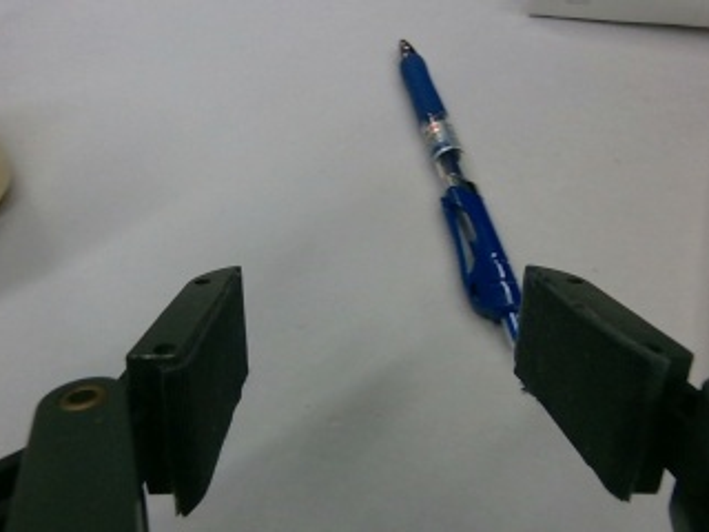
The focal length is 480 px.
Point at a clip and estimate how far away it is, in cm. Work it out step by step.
Location: (461, 209)
Opposite edges: (461, 261), (500, 245)
Size in the image = sqrt((500 - 461)^2 + (261 - 245)^2) = 42 px
True size ≈ 1.4 cm
Distance = focal length * true size / size in the image = 480 * 1.4 / 42 = 16.0 cm
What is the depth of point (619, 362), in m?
0.073
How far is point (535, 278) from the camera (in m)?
0.096
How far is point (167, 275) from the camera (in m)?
0.169
